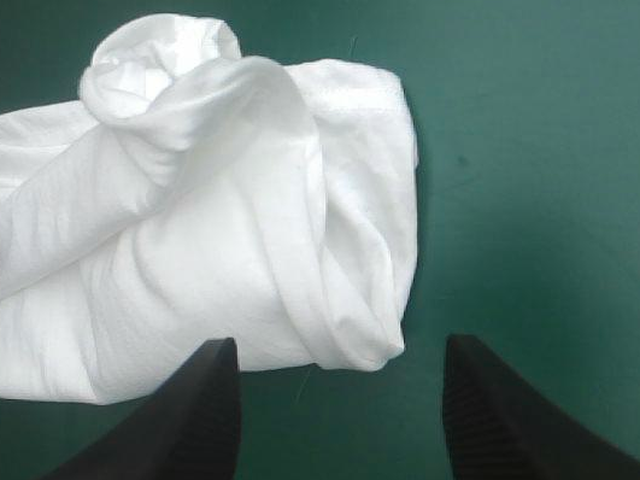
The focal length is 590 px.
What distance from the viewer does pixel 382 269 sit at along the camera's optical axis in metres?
0.235

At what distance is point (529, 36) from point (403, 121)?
0.184 ft

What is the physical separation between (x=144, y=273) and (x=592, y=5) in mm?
194

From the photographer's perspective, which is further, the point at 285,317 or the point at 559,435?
the point at 285,317

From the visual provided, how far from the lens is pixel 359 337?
22.1cm

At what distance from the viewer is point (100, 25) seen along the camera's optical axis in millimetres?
281

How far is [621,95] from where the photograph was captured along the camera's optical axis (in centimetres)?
21.1

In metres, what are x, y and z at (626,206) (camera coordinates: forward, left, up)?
(0.210, -0.108, 0.012)

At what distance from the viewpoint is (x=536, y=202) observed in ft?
0.721

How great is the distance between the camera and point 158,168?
0.671ft

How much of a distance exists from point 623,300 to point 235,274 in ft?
0.453

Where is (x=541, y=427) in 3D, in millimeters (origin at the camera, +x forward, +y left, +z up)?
(84, -31, -26)

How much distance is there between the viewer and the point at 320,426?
0.247 metres

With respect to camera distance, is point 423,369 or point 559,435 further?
point 423,369

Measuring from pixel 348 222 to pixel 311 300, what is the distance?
43mm

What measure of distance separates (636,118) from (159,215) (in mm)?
179

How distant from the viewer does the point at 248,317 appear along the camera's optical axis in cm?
22.1

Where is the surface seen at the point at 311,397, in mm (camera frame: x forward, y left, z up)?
(249, 3, -65)

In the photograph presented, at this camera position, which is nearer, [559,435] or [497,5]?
[559,435]

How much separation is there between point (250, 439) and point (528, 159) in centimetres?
16.1

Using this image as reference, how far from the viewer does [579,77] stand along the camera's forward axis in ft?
0.705
